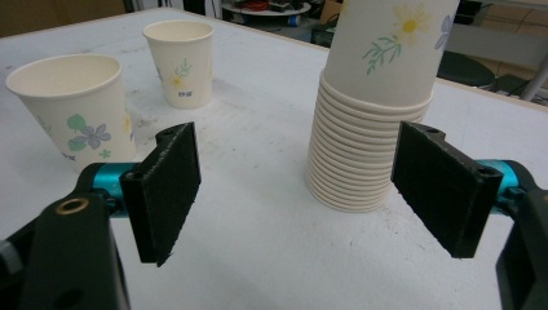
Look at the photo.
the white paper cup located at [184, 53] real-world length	10 centimetres
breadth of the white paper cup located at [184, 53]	6 centimetres
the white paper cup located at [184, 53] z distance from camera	27 centimetres
